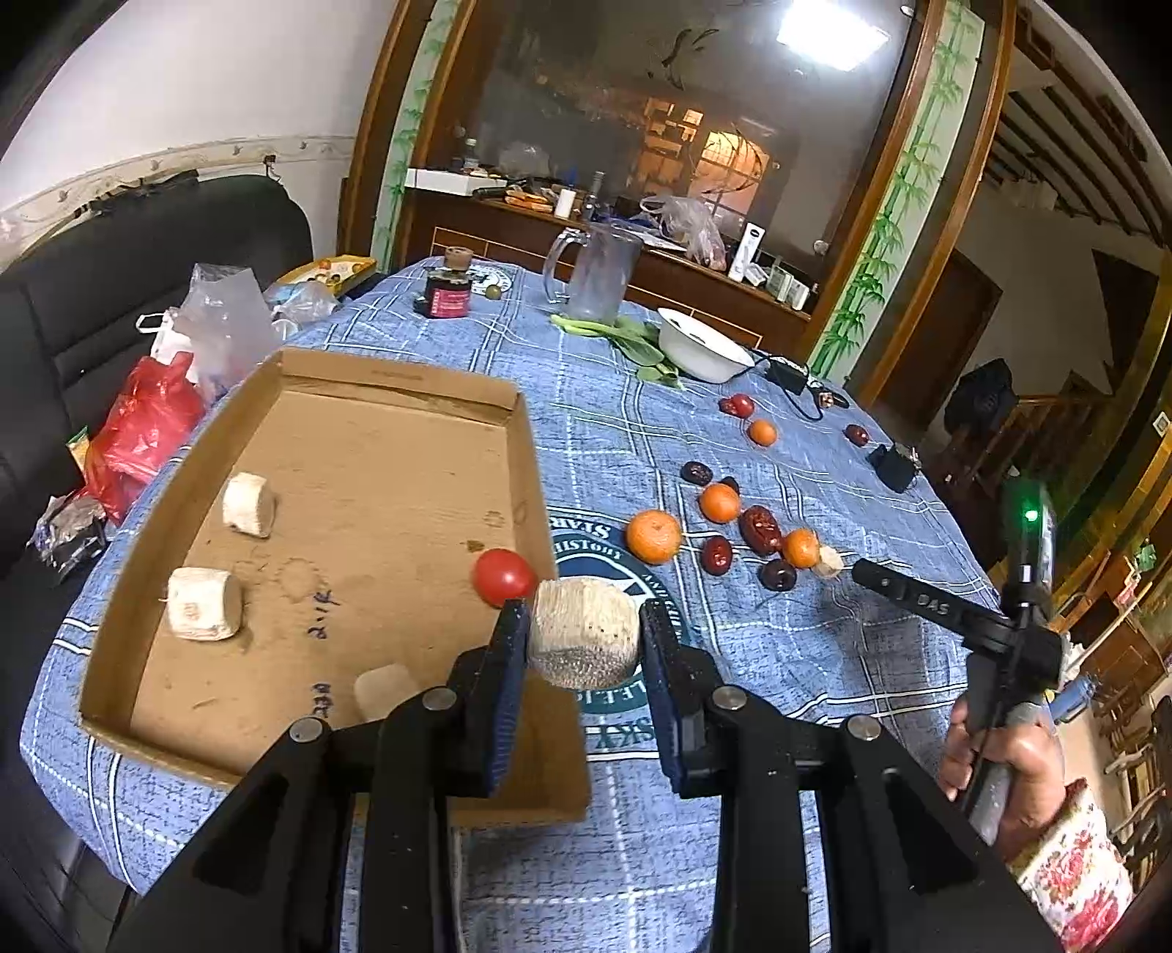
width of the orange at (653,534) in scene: 3.6 cm
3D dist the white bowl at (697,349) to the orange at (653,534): 34.5 cm
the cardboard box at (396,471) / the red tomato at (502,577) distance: 11.6 cm
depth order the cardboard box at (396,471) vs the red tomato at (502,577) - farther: the cardboard box
